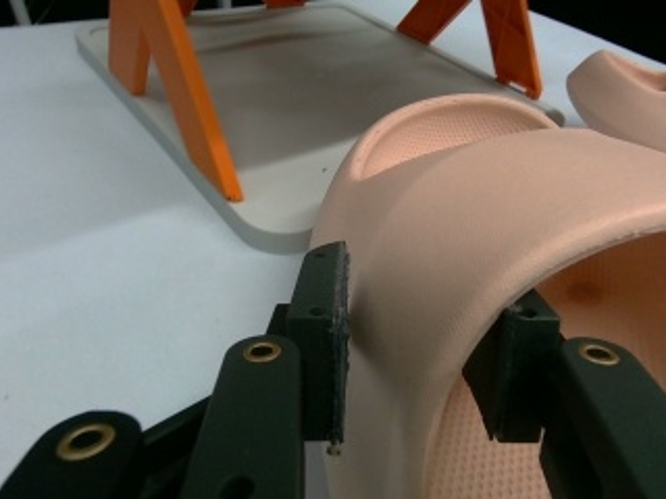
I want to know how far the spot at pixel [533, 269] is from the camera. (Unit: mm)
The depth is 70 mm.

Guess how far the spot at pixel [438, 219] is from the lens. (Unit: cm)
The camera is 8.7 cm from the spot at pixel [438, 219].

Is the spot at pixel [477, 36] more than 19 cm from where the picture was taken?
Yes

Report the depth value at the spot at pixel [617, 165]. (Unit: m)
0.081 m from the camera.

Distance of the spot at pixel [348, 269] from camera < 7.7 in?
Yes

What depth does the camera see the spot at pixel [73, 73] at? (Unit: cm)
Its depth is about 29.3 cm.

